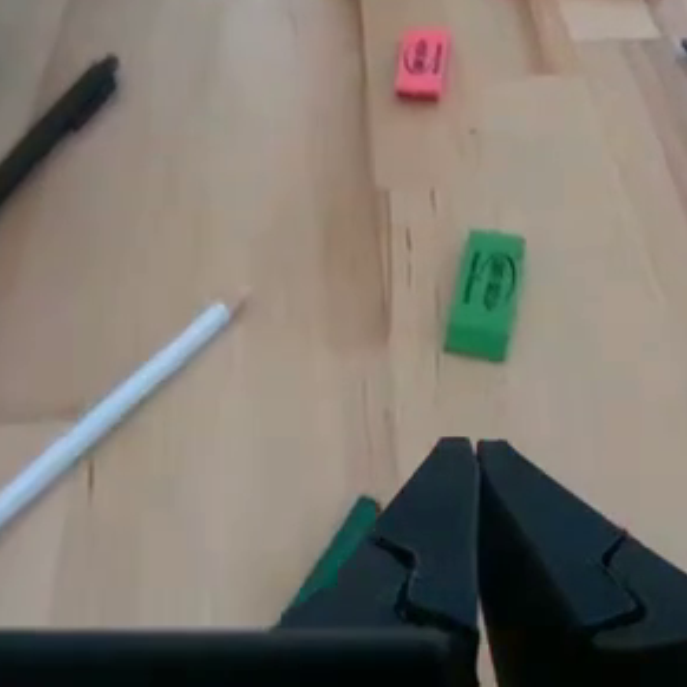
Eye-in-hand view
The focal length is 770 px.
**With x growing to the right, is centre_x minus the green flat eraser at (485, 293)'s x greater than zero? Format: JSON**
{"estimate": "no"}

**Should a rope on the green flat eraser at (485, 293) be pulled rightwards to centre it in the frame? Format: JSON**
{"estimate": "no"}

